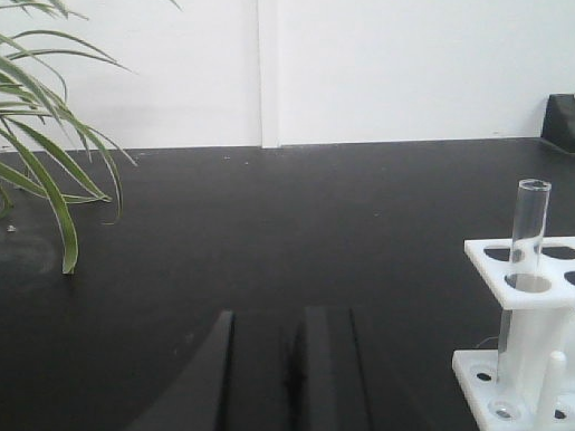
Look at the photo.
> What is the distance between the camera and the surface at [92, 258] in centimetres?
52.7 cm
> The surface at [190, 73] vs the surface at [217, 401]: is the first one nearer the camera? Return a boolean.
false
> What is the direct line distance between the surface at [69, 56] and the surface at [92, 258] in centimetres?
38.8 cm
